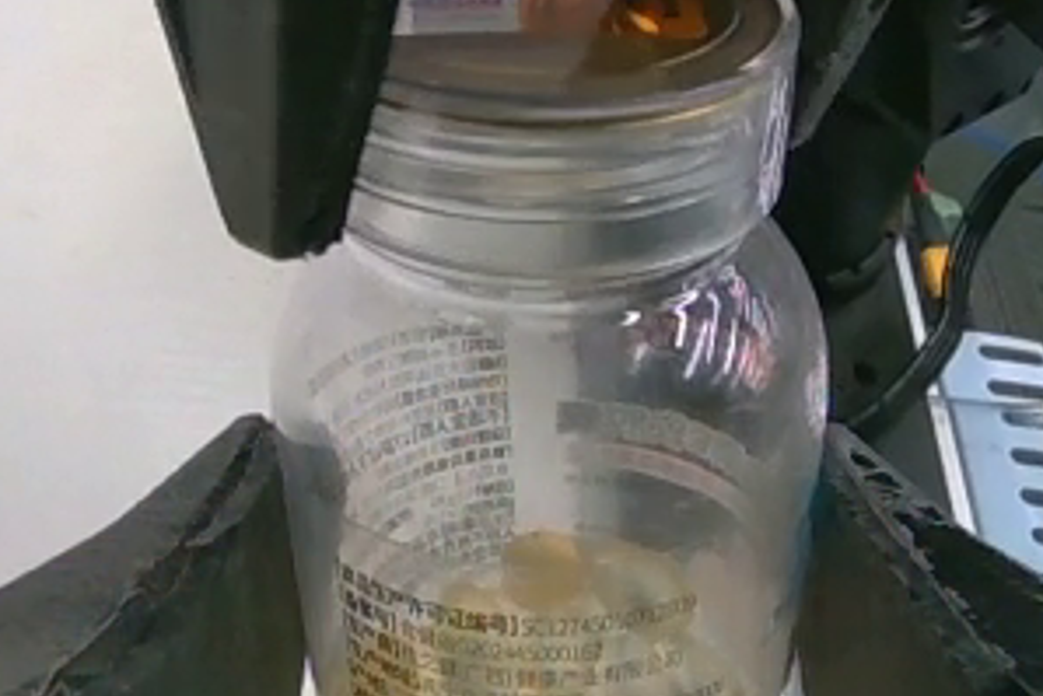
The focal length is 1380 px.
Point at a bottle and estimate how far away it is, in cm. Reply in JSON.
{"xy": [551, 379], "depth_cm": 10.4}
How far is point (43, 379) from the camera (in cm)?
28.0
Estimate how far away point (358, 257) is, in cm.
10.6
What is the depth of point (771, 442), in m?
0.115
